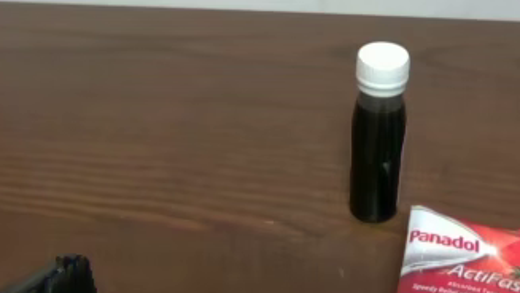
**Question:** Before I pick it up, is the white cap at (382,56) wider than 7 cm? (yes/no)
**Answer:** No

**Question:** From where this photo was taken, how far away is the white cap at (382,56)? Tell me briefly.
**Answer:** 28.9 cm from the camera.

